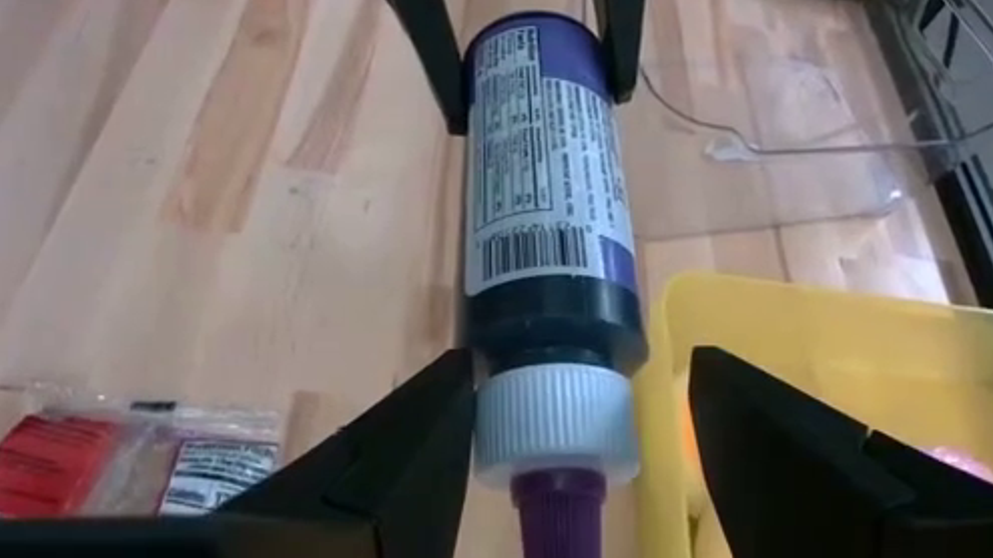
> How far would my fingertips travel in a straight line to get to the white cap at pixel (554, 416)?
roughly 1.7 centimetres
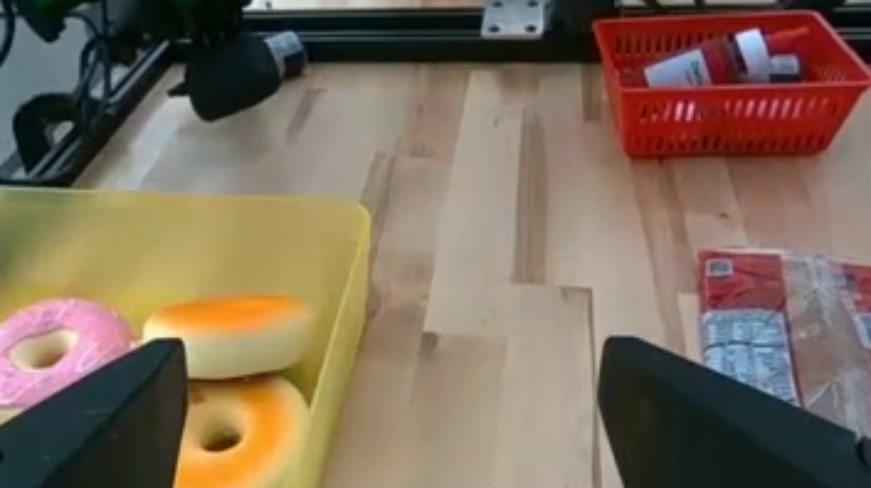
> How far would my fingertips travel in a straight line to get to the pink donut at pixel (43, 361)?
roughly 33.8 centimetres
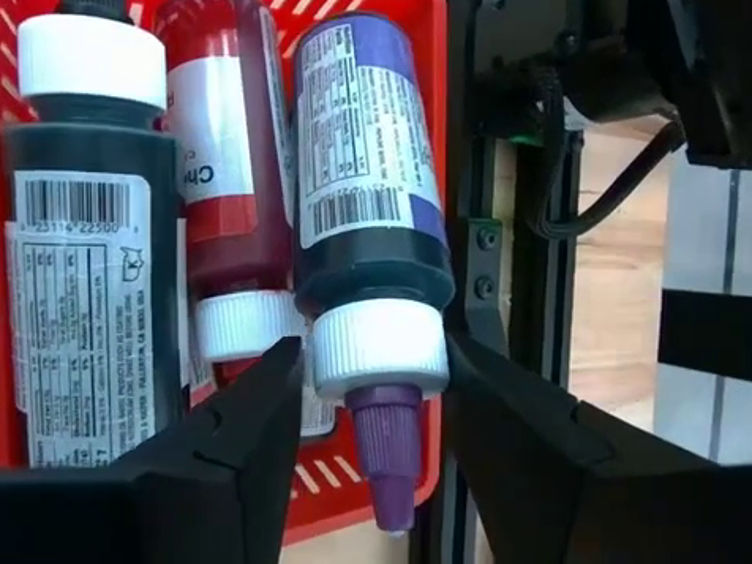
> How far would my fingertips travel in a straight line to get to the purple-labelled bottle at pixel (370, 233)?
roughly 2.9 centimetres
